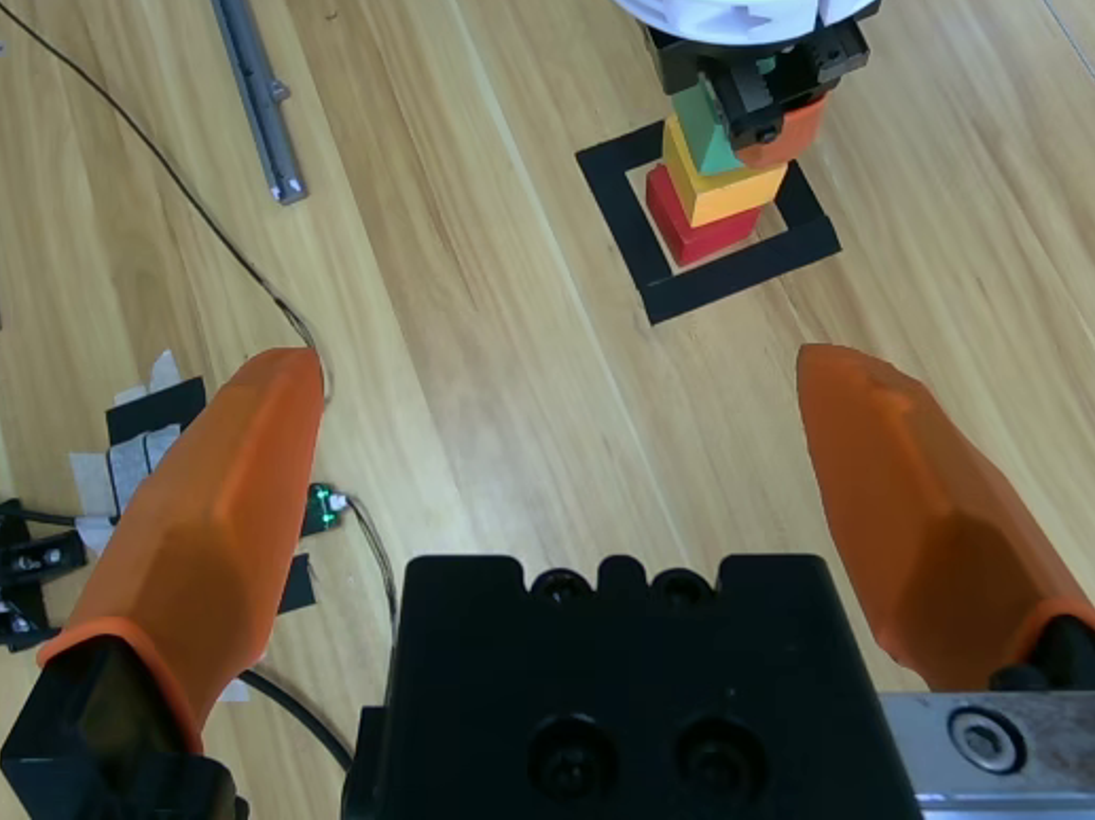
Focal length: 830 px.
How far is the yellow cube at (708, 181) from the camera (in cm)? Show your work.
Actual size ≈ 4.6 cm
Opposite edges: (664, 162), (758, 204)
Size in the image = √((758 − 664)² + (204 − 162)²) = 103 px
Distance = focal length × actual size / size in the image = 830 × 4.6 / 103 = 37.1 cm
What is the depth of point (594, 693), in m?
0.070
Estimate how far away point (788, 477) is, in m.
0.392
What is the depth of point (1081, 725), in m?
0.074
